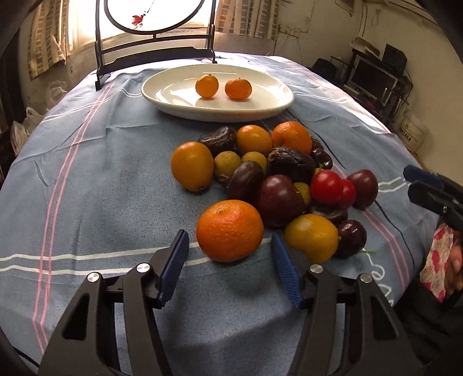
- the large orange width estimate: 1.6 inches
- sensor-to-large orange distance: 3.9 inches
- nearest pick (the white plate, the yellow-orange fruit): the yellow-orange fruit
